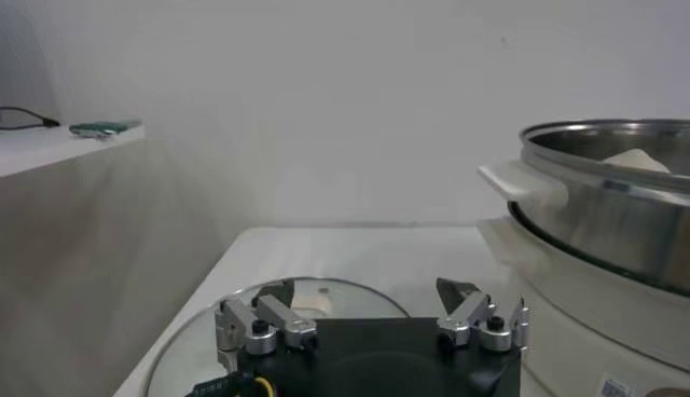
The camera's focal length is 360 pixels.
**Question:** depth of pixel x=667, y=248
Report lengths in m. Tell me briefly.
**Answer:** The depth of pixel x=667, y=248 is 0.209 meters.

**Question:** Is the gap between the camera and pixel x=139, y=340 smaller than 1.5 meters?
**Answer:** Yep

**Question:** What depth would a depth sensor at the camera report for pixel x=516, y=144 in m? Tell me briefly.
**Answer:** From where the picture was taken, pixel x=516, y=144 is about 0.611 meters away.

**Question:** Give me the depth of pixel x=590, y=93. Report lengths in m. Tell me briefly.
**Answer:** The depth of pixel x=590, y=93 is 0.576 meters.

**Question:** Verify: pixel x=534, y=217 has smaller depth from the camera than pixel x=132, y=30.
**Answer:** Yep

